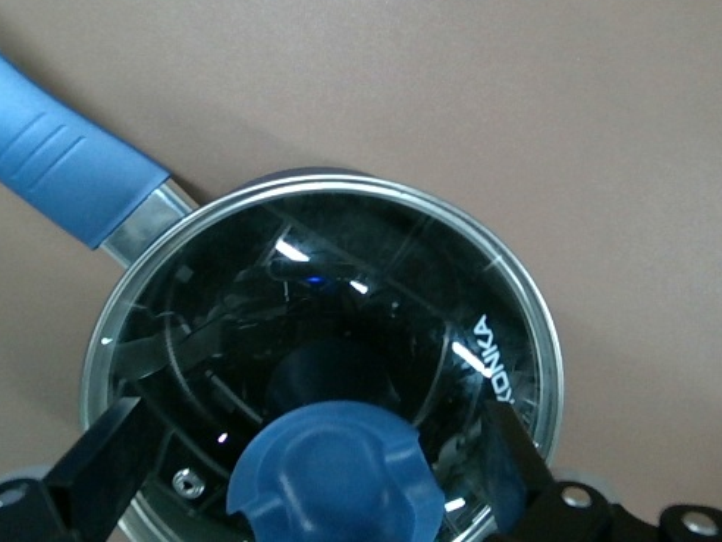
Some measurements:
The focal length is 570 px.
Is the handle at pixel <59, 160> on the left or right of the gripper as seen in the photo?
Left, as far as I can tell.

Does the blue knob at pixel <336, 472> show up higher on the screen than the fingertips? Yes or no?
No.

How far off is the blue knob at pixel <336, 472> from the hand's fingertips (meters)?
0.02m in a straight line.

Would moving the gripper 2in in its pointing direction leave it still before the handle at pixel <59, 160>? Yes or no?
No

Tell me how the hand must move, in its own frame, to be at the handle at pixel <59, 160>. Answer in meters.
Move the gripper 0.08m to the left, 0.07m up and 0.02m forward.

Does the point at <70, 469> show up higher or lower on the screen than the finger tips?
In the photo, the point at <70, 469> appears lower than the finger tips.

